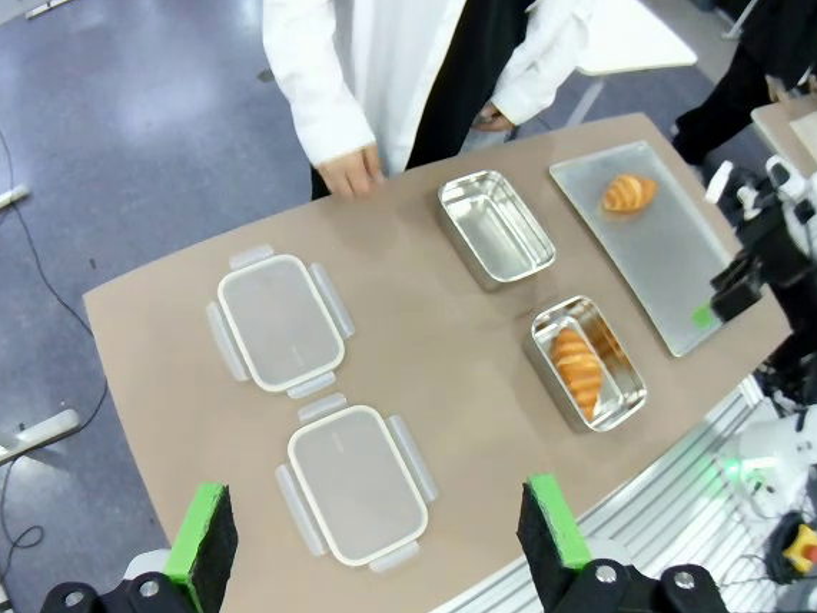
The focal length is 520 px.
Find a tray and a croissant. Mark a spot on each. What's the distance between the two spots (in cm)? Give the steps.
Tray: pixel (500, 239), depth ≈ 80.0 cm
Croissant: pixel (630, 194), depth ≈ 84.0 cm
Offset across the image ≈ 28.6 cm
Depth offset = 84.0 − 80.0 = 4.0 cm
Distance = √(offset across the image² + depth offset²) = √(28.6² + 4.0²) = 28.9 cm
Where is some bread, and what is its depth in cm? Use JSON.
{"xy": [575, 363], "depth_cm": 69.7}
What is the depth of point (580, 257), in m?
0.82
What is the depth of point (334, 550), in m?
0.60
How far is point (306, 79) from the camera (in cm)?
61.7
